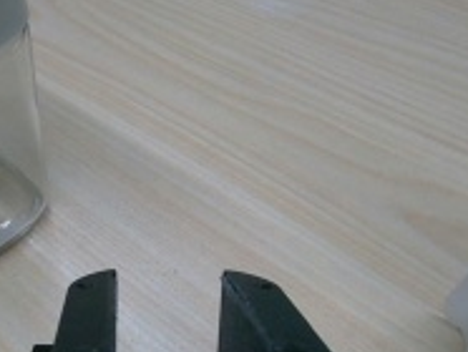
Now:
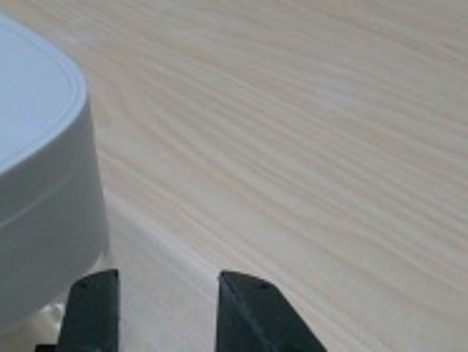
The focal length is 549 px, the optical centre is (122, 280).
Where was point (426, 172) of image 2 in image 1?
[359, 61]
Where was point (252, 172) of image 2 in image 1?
[188, 59]
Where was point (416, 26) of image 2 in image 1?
out of view
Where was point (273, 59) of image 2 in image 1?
out of view
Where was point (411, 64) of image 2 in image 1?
out of view
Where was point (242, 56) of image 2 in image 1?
out of view
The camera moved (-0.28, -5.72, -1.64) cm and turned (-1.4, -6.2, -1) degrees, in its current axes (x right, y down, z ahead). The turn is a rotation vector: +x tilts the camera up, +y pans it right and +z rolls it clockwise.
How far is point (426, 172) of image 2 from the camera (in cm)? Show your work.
In image 1: (359, 61)
Lens distortion: small
Without the rotation = (359, 61) rotated by (1.4, 6.2, 1) degrees = (440, 37)
Shift in y = 37 - 172 = -135 px
Pixels from centre = 37 - 280 = -243 px
Depth = (focal length * move down - pixels from centre * move ahead) / shift = (549 * (-5.72) - (-243) * (-1.64)) / (-135) = (-3140.28 - 398.52) / (-135) = -3538.8 / (-135) = 26.2 cm
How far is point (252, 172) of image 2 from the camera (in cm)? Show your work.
In image 1: (188, 59)
Lens distortion: small
Without the rotation = (188, 59) rotated by (1.4, 6.2, 1) degrees = (254, 40)
Shift in y = 40 - 172 = -132 px
Pixels from centre = 40 - 280 = -240 px
Depth = (focal length * move down - pixels from centre * move ahead) / shift = (549 * (-5.72) - (-240) * (-1.64)) / (-132) = (-3140.28 - 393.6) / (-132) = -3533.88 / (-132) = 26.8 cm
